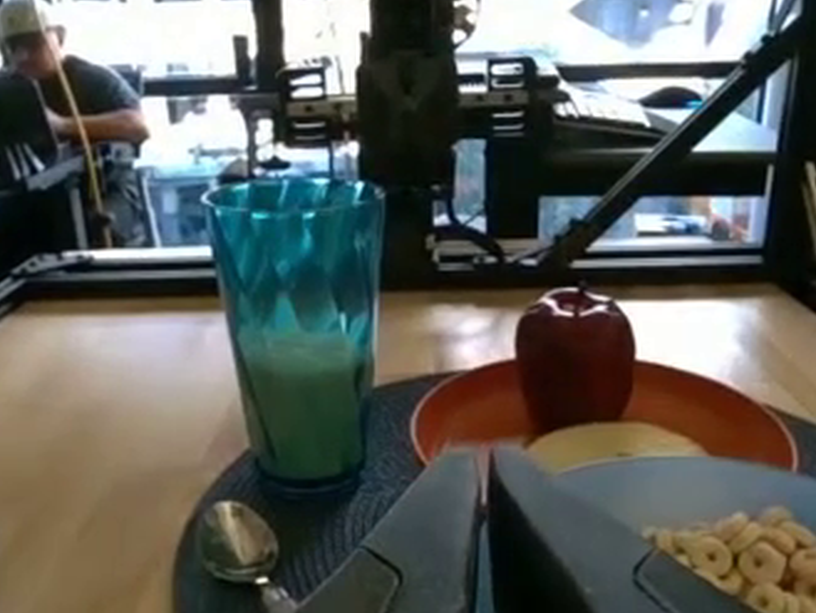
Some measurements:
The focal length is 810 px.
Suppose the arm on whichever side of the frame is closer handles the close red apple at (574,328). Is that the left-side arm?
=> no
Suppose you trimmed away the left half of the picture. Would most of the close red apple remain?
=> yes
